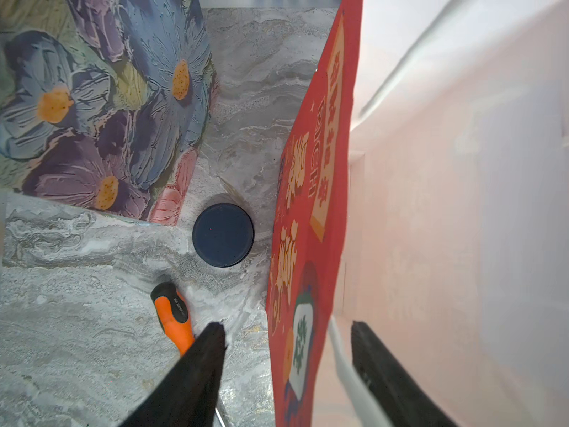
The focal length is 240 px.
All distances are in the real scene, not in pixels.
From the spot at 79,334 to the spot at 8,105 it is thirty-one centimetres.
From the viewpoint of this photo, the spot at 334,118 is ten centimetres away.
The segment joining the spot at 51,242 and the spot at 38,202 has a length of five centimetres.
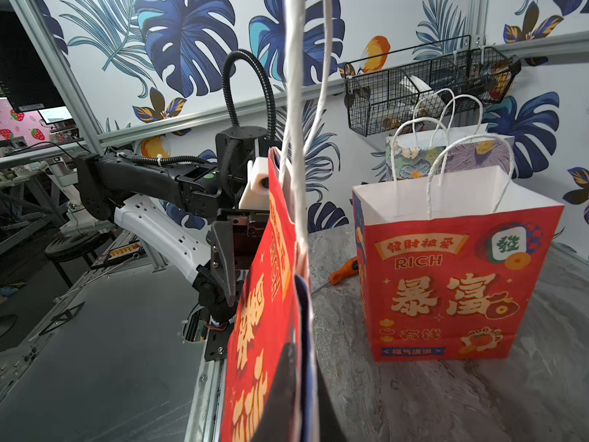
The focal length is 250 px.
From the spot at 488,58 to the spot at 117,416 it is one hundred eight centimetres.
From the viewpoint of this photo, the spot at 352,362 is forty-four centimetres away.
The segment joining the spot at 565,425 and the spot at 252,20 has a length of eighty-seven centimetres.
